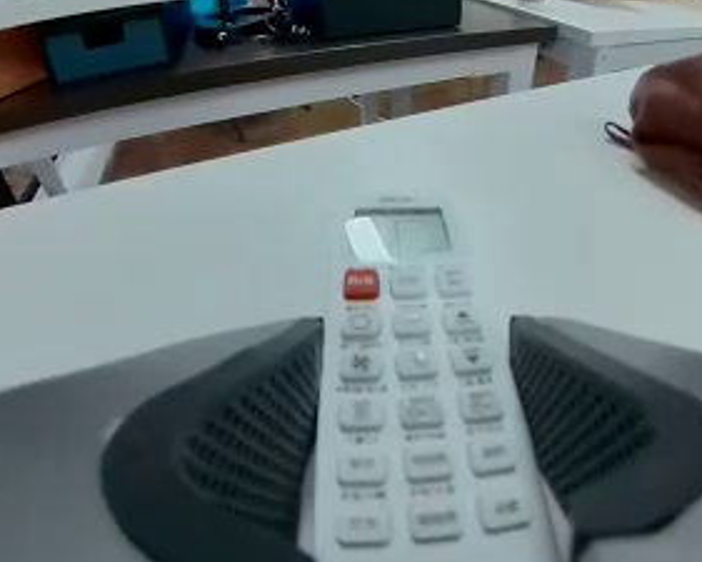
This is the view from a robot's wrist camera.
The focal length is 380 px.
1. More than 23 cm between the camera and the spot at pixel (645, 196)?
no
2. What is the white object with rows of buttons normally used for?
Controlling an appliance from a distance
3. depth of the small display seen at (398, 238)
I'd estimate 11.8 cm.
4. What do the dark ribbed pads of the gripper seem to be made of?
They seem to be made of rubber or a flexible plastic.
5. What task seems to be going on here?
Gripping a handheld device
